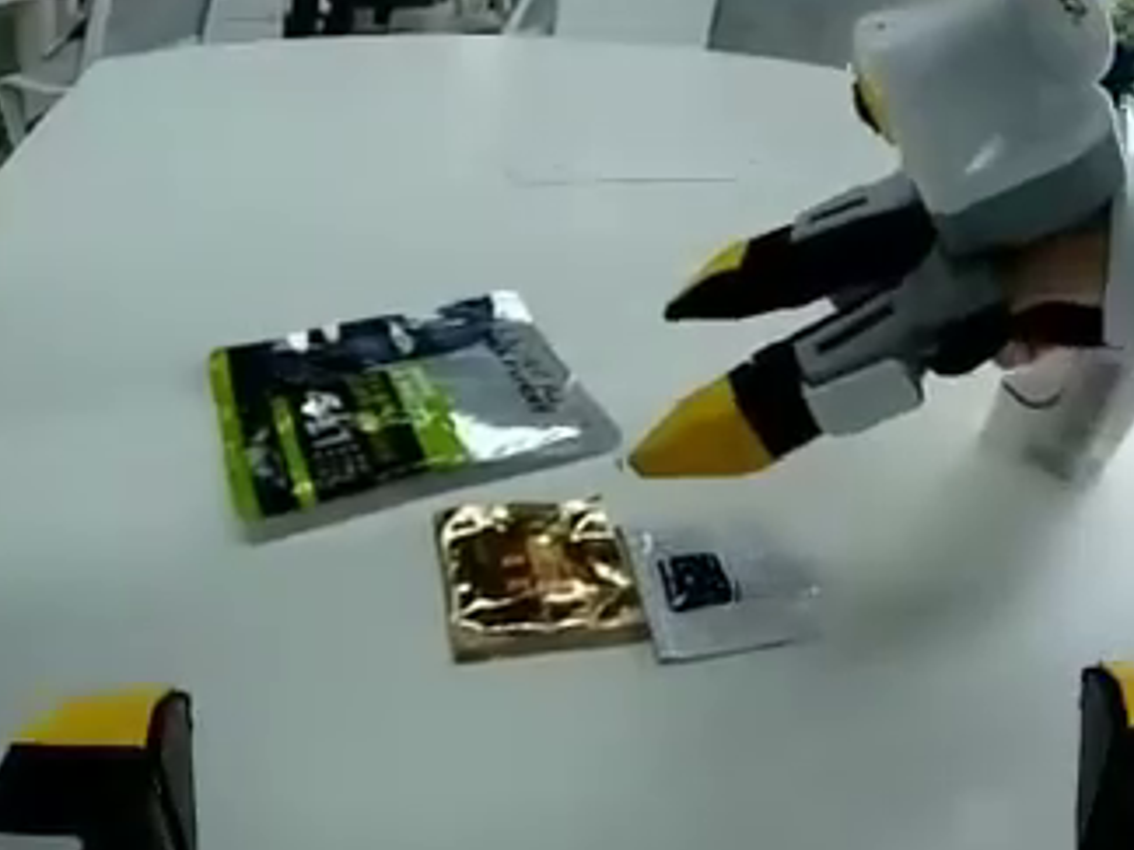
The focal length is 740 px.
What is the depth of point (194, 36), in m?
1.509
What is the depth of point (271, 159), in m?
0.520
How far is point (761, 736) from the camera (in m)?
0.205
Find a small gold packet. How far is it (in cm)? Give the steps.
Pixel: (540, 582)
Edge pixels: (446, 585), (627, 564)
Apparent size = sqrt((627 - 446)**2 + (585 - 564)**2) = 182 px
Physical size ~ 6.4 cm
Distance from the camera = focal length * physical size / apparent size = 740 * 6.4 / 182 = 26.0 cm
